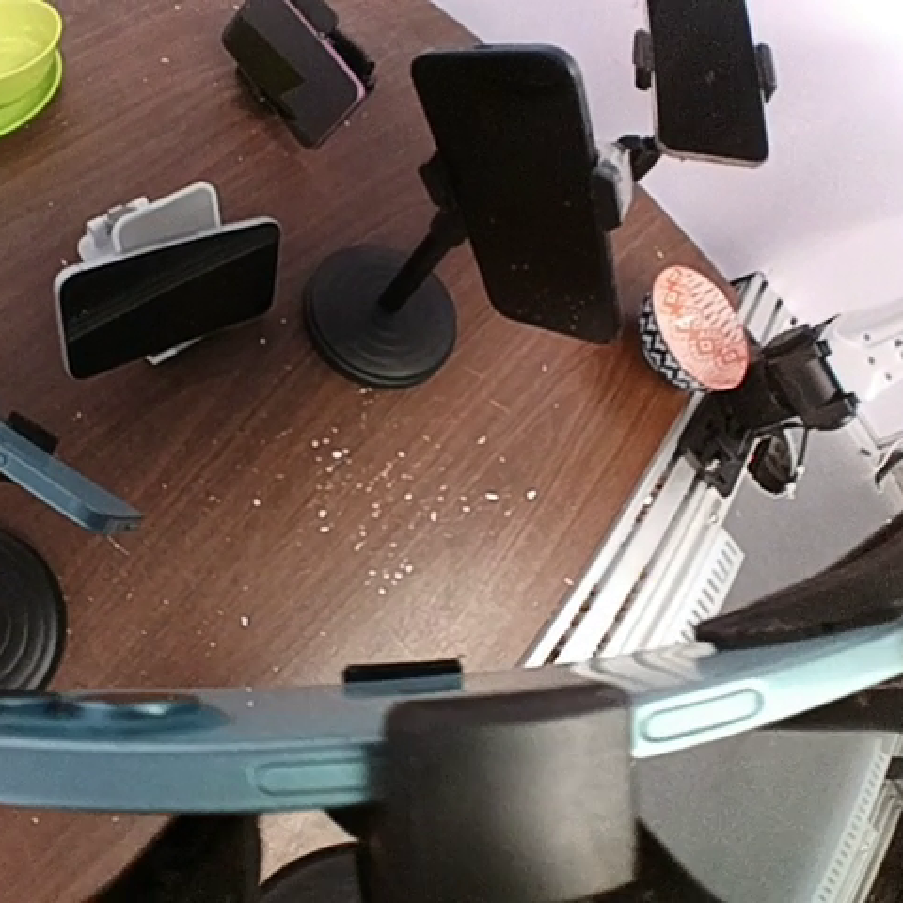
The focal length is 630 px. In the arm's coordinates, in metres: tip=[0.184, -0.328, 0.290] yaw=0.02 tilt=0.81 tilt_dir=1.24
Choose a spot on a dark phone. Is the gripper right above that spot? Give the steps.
Dark phone: pixel (505, 108)
Going straight down, the gripper lands at: (406, 798)
Offset right in the picture ≈ 0.050 m
Offset up in the picture ≈ 0.211 m
Picture right, in the arm's axes = (cos(yaw), sin(yaw)) = (cos(0.02), sin(0.02)) = (1.000, 0.020)
Picture up, in the arm's axes = (-sin(yaw), cos(yaw)) = (-0.020, 1.000)
Move = offset right × picture right + offset up × picture up = 0.050 × (1.000, 0.020) + 0.211 × (-0.020, 1.000) = (0.046, 0.212) m
Target = tip + move = (0.184, -0.328) + (0.046, 0.212) = (0.230, -0.116) m
Length of the move = √(0.046² + 0.212²) = 0.217 m
Lined up (within 0.02 m)? 0.217 ≥ 0.02, so no
